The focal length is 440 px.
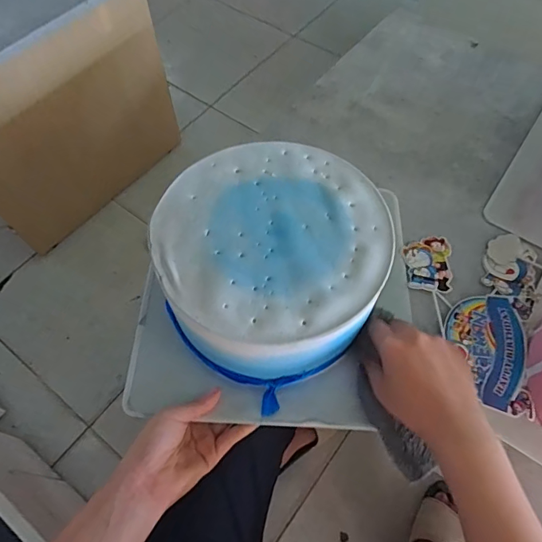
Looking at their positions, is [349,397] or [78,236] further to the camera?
[78,236]

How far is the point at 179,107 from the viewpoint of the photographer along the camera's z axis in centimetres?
127.6

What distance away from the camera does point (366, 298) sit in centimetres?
33.3

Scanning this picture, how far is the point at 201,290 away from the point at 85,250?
0.838 metres

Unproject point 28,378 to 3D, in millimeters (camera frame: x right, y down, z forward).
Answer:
(-496, 221, 896)

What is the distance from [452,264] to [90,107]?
0.787m

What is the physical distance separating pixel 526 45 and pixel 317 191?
2.291 feet

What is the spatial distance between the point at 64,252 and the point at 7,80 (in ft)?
1.422

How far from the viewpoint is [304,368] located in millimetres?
376

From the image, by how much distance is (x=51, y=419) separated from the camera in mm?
865

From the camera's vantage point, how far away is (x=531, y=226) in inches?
19.00

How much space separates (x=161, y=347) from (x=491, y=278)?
0.342m

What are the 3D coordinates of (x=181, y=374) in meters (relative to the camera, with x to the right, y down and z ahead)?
(-0.081, 0.095, 0.399)

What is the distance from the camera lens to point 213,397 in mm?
384

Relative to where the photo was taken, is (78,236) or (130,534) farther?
(78,236)

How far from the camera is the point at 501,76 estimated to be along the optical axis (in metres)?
0.607

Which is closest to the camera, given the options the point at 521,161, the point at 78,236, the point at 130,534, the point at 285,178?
the point at 130,534

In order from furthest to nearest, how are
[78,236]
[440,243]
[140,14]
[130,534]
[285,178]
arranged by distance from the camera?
[78,236] → [140,14] → [440,243] → [285,178] → [130,534]

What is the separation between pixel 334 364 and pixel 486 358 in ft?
0.465

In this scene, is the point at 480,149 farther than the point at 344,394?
Yes

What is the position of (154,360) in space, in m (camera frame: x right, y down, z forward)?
(-0.109, 0.084, 0.410)

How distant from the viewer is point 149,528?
334 millimetres

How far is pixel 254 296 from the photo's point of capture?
0.334m
